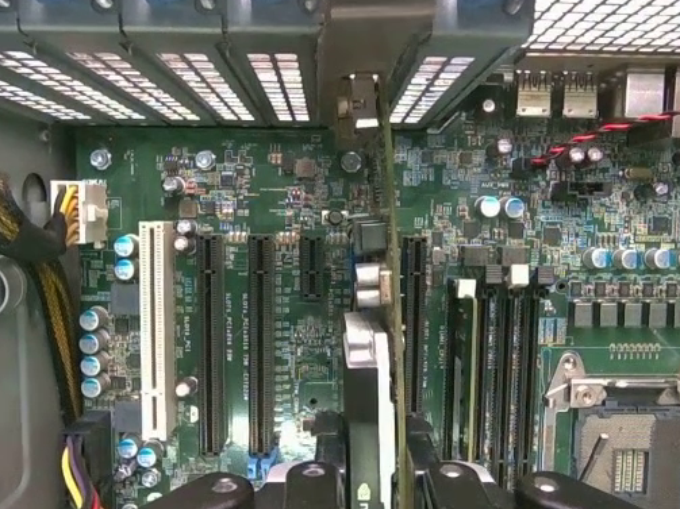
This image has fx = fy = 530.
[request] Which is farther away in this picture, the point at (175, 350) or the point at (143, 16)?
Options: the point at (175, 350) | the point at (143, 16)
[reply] the point at (175, 350)
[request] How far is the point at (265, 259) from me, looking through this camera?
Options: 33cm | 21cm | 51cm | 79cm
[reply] 21cm
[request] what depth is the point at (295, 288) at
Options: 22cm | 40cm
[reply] 22cm
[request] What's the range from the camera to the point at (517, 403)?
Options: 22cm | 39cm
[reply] 22cm
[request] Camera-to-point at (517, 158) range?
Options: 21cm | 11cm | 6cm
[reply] 21cm
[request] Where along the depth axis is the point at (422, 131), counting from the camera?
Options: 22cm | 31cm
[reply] 22cm
